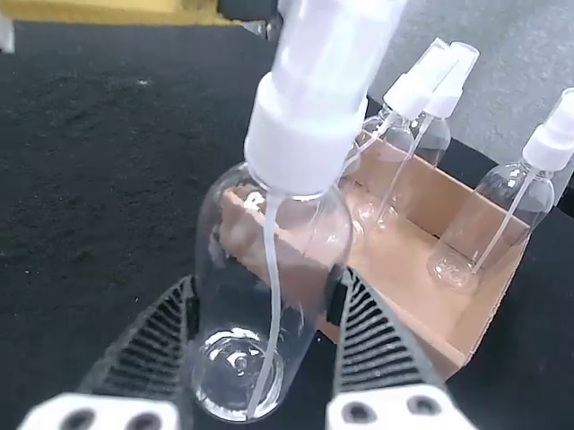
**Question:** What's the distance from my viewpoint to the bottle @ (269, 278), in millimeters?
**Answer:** 107 mm

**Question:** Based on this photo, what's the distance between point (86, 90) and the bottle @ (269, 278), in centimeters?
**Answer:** 34.9 cm

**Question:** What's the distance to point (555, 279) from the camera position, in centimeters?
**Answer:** 31.9 cm

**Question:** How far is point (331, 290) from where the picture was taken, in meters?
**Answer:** 0.119 m

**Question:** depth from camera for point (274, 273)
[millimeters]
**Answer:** 106 mm

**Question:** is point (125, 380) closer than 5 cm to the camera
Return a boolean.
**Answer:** False

